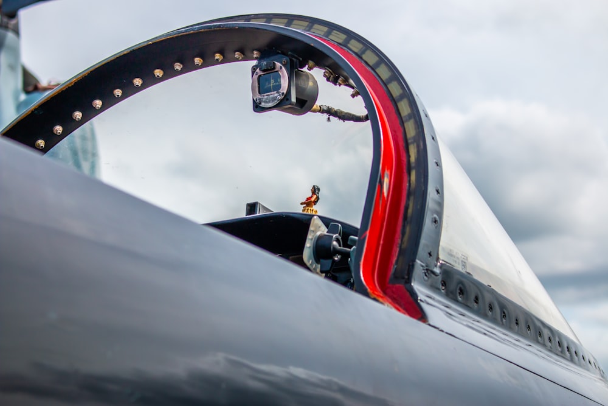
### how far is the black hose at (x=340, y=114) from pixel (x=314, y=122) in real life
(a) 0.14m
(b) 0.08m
b

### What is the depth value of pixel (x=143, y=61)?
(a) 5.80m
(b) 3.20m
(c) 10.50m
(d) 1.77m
d

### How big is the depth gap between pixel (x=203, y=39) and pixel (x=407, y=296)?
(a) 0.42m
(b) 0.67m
a

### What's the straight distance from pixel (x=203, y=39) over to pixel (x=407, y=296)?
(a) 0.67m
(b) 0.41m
a

